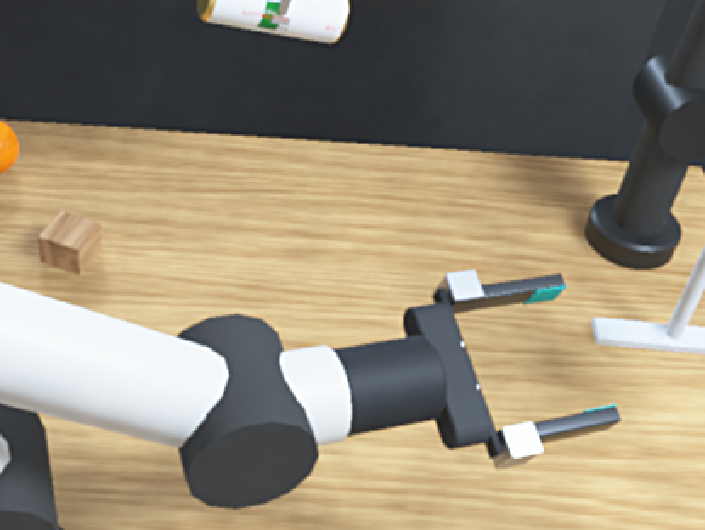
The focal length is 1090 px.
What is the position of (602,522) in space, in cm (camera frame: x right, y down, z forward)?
(21.8, 22.6, 97.8)

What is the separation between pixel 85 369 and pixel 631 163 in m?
0.740

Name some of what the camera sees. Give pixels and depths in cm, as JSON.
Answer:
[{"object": "block", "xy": [70, 243], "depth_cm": 109.7}]

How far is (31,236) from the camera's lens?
1151mm

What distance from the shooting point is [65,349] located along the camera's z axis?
0.639 meters

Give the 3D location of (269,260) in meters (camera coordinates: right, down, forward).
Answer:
(-0.090, -0.005, 1.172)

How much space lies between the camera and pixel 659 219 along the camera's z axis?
1.218 meters

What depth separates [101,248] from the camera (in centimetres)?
114.9

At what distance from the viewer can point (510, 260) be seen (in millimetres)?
1224

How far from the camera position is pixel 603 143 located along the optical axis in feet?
5.712

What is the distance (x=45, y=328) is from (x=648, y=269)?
78.7 centimetres

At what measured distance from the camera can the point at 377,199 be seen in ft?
4.181

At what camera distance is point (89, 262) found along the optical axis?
44.43 inches
